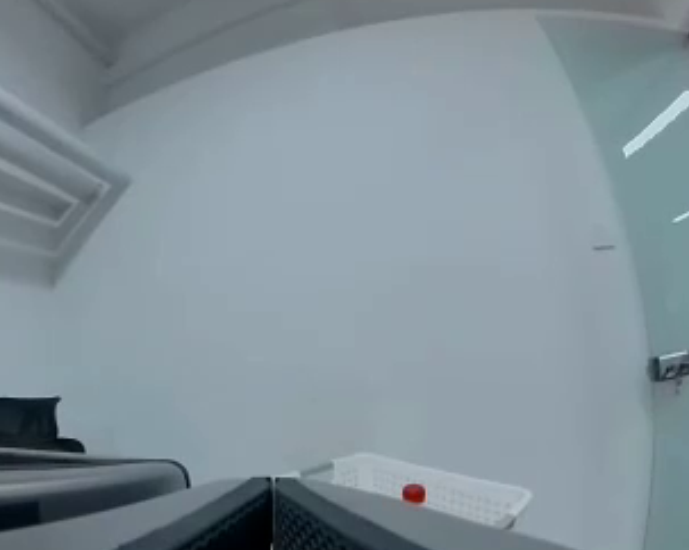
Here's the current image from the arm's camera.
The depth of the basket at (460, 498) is 0.51 m.
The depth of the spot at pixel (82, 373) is 1.22 m.
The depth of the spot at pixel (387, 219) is 1.19 m.
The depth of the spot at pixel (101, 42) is 1.66 m.
